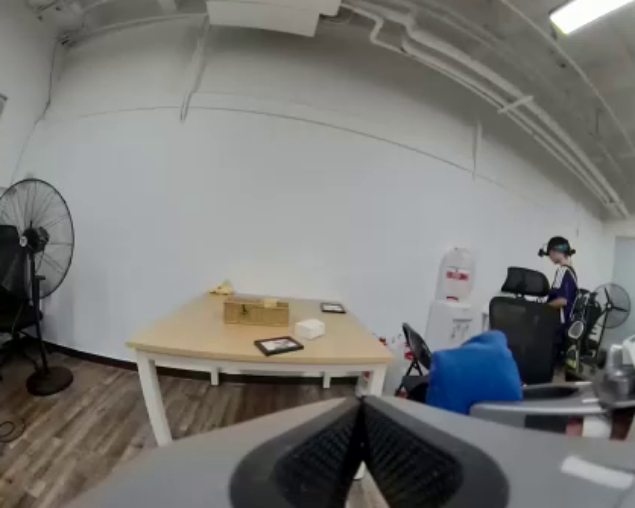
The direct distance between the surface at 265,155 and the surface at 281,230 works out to 0.57 meters.
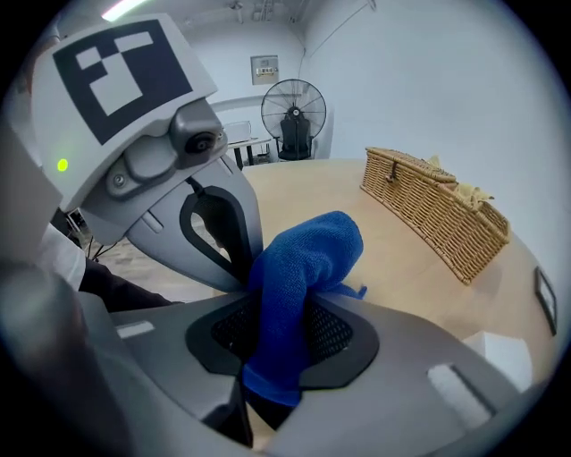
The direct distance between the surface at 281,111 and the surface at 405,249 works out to 2.17 meters.
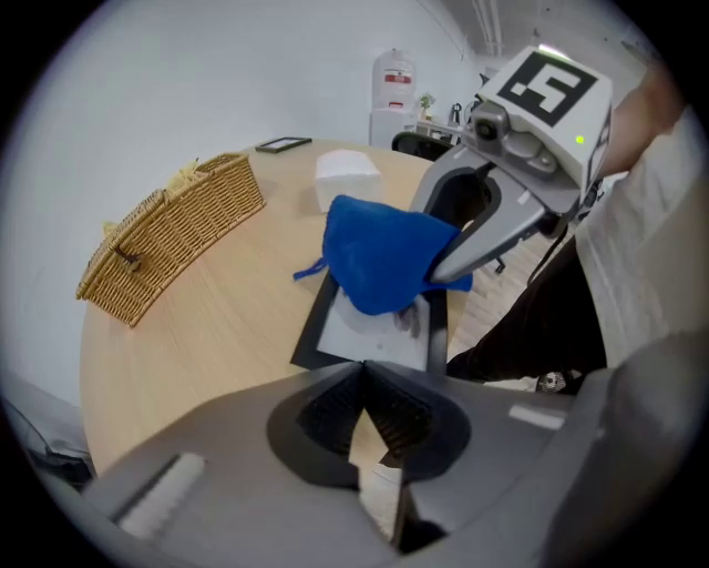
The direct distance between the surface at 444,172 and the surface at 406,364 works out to 0.16 meters.
